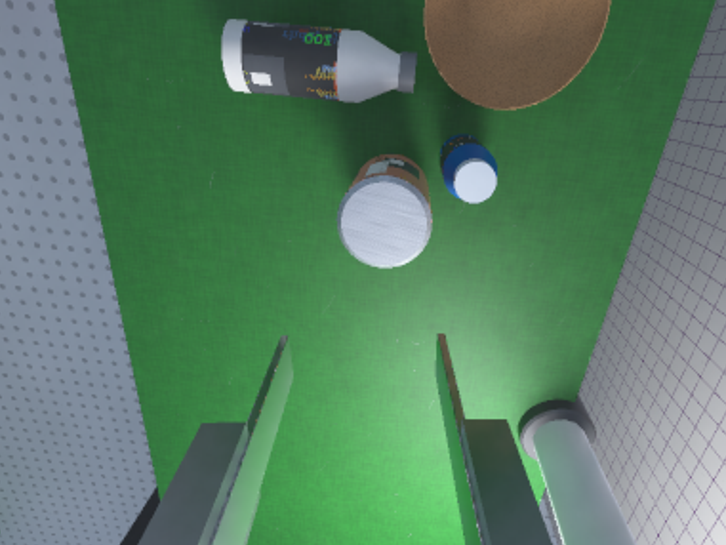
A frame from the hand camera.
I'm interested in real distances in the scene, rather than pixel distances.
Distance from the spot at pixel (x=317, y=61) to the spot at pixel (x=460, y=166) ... 14.0 cm
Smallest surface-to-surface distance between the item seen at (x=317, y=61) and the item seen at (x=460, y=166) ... 5.2 cm
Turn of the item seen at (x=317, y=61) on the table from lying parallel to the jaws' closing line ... 6°
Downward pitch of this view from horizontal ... 65°
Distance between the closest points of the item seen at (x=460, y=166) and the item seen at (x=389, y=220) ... 1.6 cm
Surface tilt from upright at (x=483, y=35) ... 90°
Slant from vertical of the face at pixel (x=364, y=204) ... 90°
